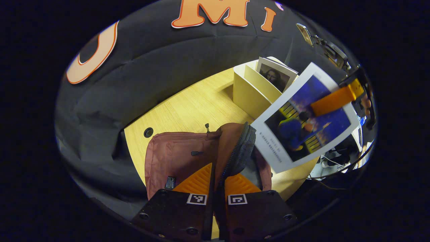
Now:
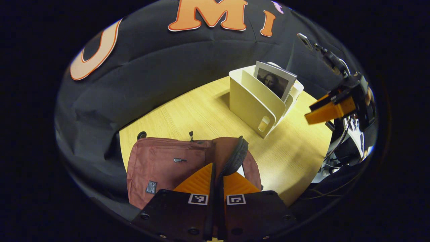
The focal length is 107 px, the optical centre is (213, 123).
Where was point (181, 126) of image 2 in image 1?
[187, 119]
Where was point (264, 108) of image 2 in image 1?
[268, 102]
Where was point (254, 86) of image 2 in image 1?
[257, 81]
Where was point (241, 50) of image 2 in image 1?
[241, 44]
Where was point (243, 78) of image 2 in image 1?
[247, 73]
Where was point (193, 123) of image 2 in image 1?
[198, 116]
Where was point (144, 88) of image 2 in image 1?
[148, 85]
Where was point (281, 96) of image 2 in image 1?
[282, 91]
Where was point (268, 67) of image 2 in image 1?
[270, 62]
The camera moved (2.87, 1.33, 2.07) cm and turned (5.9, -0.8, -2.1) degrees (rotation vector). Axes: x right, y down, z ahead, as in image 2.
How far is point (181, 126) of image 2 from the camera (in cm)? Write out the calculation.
Match in image 1: (187, 119)
Lens distortion: small
Corrected for the turn = (187, 119) rotated by (-5.9, 0.8, 2.1) degrees = (189, 129)
Disparity in x = 189 - 181 = 8 px, too small to triangulate
Estimated depth: about 42.6 cm
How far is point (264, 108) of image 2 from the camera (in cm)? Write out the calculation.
Match in image 1: (268, 102)
Lens distortion: too large to triangulate
Estimated depth: about 28.7 cm
